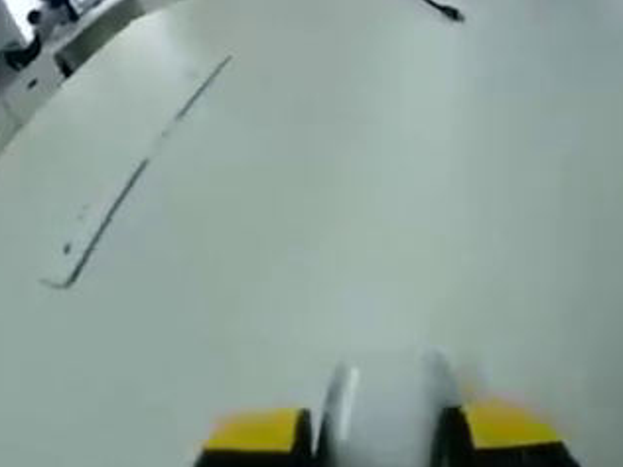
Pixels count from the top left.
Estimate the true distance between the spot at (x=602, y=337) and the spot at (x=359, y=314).
a. 9.9 centimeters
b. 6.3 centimeters
=> a. 9.9 centimeters
Is the spot at (x=541, y=339) further back in the scene than the spot at (x=418, y=249)?
a. No
b. Yes
=> a. No
what depth is the spot at (x=602, y=337) at
a. 6.5 centimeters
b. 22.7 centimeters
c. 12.2 centimeters
=> c. 12.2 centimeters
